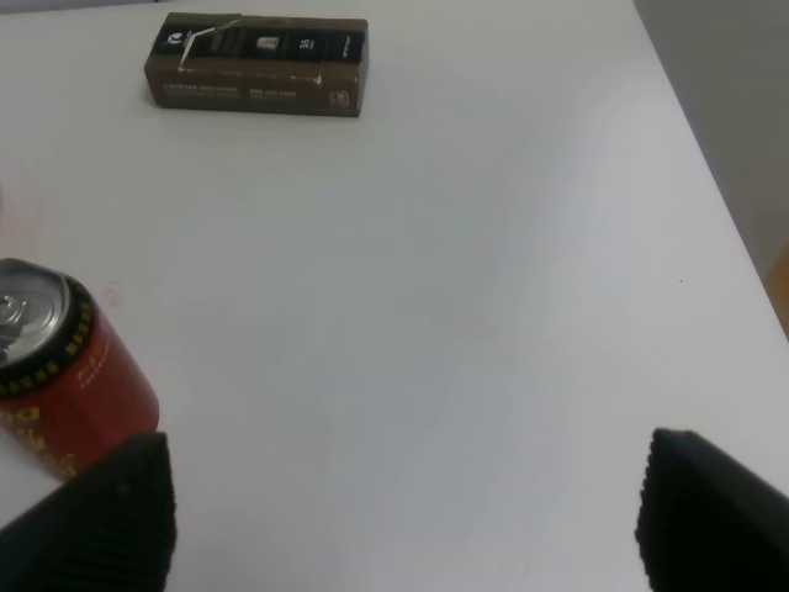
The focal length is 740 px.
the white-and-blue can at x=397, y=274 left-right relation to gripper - White-and-blue can not found
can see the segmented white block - No
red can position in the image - x=51, y=370
